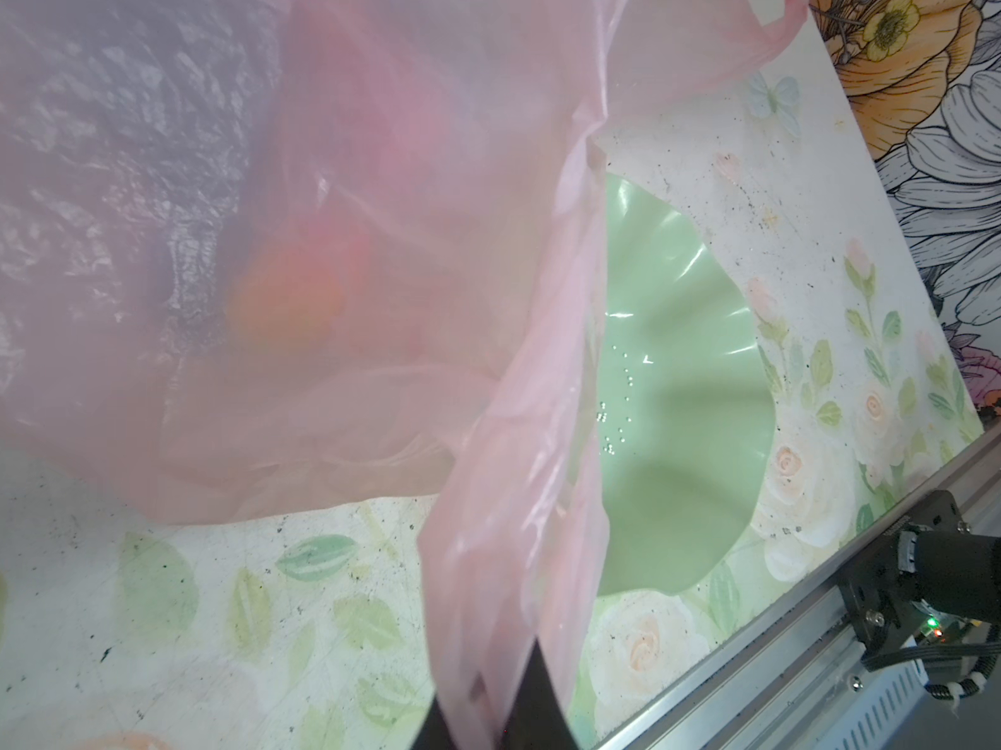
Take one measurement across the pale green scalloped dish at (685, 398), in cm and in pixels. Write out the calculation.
Real size ≈ 20.8 cm
Edges: (686, 217), (686, 588)
Apparent size = 588 - 217 = 371 px
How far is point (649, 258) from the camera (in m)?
0.289
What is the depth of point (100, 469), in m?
0.190
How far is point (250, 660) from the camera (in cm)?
19.7
